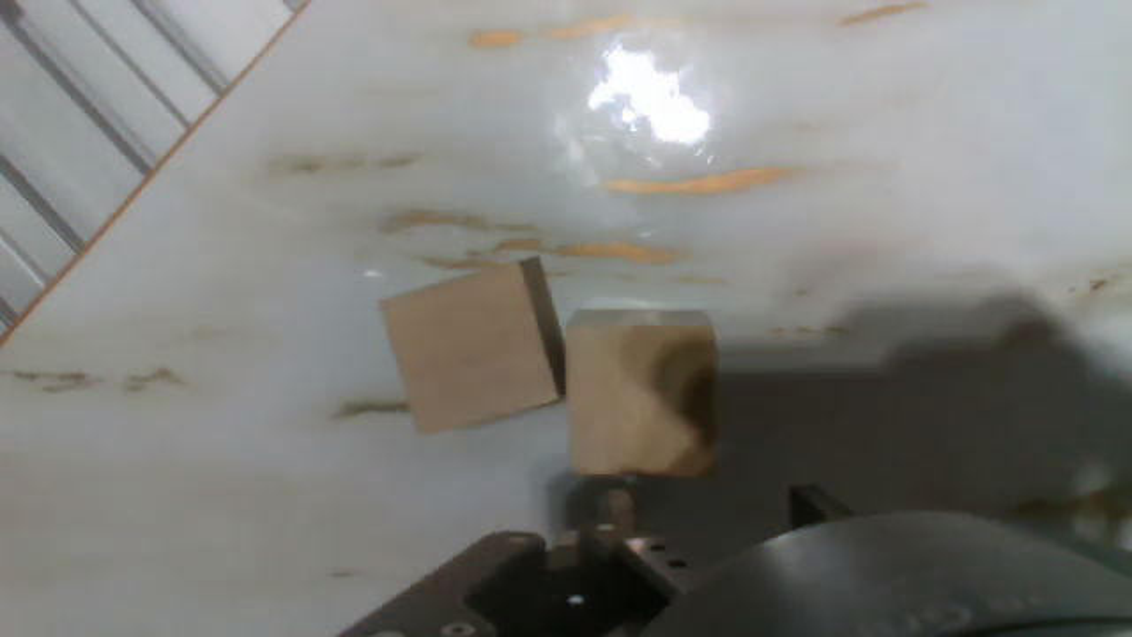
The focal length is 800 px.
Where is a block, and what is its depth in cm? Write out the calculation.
Pixel: (473, 326)
Edges: (459, 279), (498, 416)
Span in the image = √((498 - 459)² + (416 - 279)²) = 142 px
Real span ≈ 4.8 cm
Distance from the camera = focal length × real span / span in the image = 800 × 4.8 / 142 = 27.0 cm
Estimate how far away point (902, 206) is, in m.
0.29
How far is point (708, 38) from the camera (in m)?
0.29
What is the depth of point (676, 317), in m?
0.28
